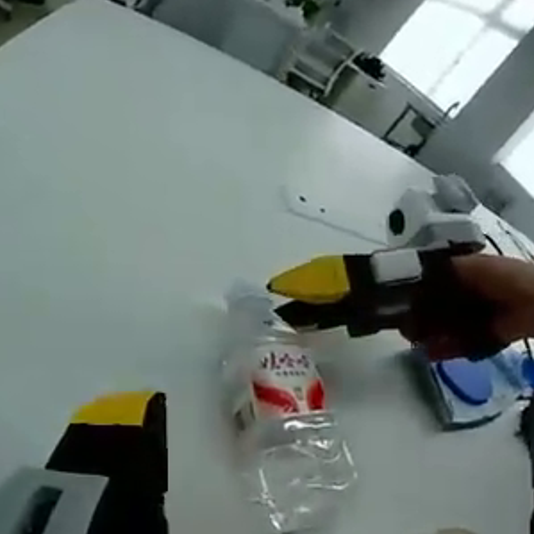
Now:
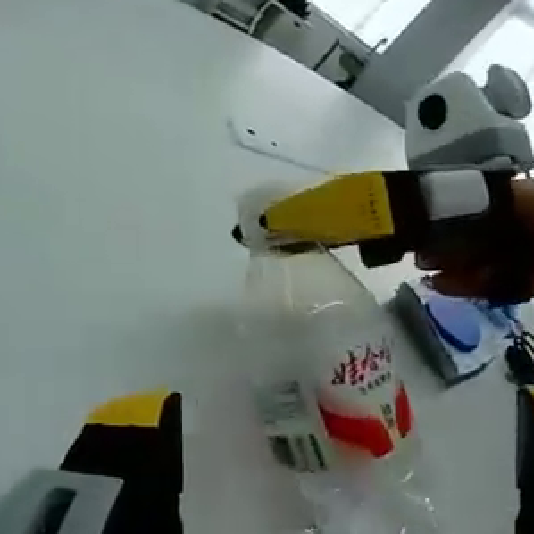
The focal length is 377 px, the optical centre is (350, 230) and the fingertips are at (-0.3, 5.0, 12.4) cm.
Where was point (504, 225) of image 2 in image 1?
[448, 289]
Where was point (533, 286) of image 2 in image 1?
[504, 342]
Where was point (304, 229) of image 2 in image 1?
[293, 291]
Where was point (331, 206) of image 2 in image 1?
[310, 277]
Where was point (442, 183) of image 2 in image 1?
[384, 258]
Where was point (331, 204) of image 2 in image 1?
[310, 275]
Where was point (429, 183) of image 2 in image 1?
[375, 259]
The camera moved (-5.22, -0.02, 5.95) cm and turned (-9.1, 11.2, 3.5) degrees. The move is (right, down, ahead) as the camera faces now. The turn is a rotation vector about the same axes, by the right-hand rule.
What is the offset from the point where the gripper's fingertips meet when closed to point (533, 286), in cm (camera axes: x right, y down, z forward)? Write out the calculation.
Same point in image 1: (504, 342)
Lens distortion: large, but it mostly cancels out here
Corrected for the turn = (504, 342) rotated by (9.1, -11.2, -3.5) degrees = (424, 268)
Disparity in x = 424 − 533 = -109 px
Pixels from centre = 424 − 350 = 74 px
Depth = (focal length × move right − pixels from centre × move ahead) / disparity = (377 × (-5.22) − 74 × 5.95) / (-109) = (-1967.94 − 440.3) / (-109) = -2408.24 / (-109) = 22.1 cm
Right of the camera ≈ 11.8 cm
Down from the camera ≈ 3.7 cm
From the fingertips = (right, down, depth) − fingertips = (11.8, 3.7, 22.1) − (-0.3, 5.0, 12.4) = (12.1, -1.3, 9.7) cm
Is that point where the fingertips would close? no
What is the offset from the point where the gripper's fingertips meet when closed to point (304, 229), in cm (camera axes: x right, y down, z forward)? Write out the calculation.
Same point in image 1: (293, 291)
Lens distortion: small
Corrected for the turn = (293, 291) rotated by (9.1, -11.2, -3.5) degrees = (218, 238)
Disparity in x = 218 − 304 = -86 px
Pixels from centre = 218 − 350 = -132 px
Depth = (focal length × move right − pixels from centre × move ahead) / disparity = (377 × (-5.22) − (-132) × 5.95) / (-86) = (-1967.94 − (-785.4)) / (-86) = -1182.54 / (-86) = 13.8 cm
Right of the camera = (x − centre x) × depth / focal length = (304 − 350) × 13.8 / 377 = -1.7 cm
Down from the camera = (y − centre y) × depth / focal length = (229 − 230) × 13.8 / 377 = 0.0 cm
From the fingertips = (right, down, depth) − fingertips = (-1.7, 0.0, 13.8) − (-0.3, 5.0, 12.4) = (-1.4, -5.0, 1.4) cm
Is that point where the fingertips would close? no
